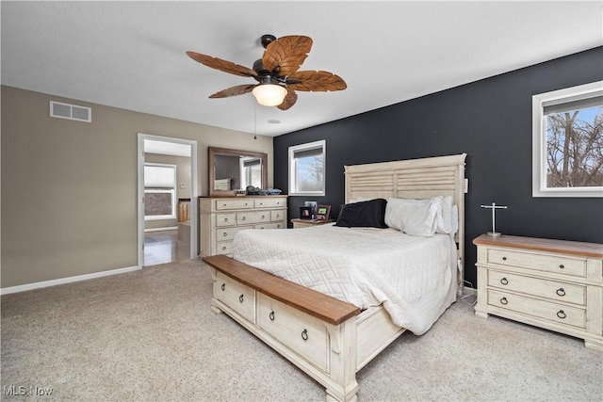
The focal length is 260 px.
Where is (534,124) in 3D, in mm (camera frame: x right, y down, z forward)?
(2290, -749, 2600)

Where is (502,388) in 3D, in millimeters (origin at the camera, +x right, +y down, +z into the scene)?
(1192, 1111, 1568)

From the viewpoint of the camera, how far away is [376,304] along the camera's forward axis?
5.72 ft

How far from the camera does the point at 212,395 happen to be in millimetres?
1523

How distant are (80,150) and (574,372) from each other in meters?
5.42

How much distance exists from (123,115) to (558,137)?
538 centimetres

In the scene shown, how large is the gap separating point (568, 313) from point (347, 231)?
1.93m

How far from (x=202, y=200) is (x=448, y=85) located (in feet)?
13.3

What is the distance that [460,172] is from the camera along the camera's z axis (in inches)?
119

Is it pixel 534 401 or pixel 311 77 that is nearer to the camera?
pixel 534 401

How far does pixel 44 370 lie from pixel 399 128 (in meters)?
4.20

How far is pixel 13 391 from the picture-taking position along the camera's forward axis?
61.4 inches

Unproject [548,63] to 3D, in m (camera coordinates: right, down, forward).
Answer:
(2.38, -1.32, 2.55)

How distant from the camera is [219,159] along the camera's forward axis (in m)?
5.05

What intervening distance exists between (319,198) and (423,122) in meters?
2.18

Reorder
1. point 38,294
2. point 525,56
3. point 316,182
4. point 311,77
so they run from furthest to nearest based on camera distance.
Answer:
point 316,182 → point 38,294 → point 525,56 → point 311,77

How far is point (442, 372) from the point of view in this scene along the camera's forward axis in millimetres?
1714

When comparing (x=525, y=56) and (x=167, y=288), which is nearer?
(x=525, y=56)

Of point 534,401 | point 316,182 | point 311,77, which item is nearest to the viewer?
point 534,401

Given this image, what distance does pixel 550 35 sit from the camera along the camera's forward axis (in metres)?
2.14

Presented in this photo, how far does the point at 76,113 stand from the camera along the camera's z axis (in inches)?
140

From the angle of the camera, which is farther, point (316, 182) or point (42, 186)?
point (316, 182)

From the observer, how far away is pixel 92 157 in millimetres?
3684
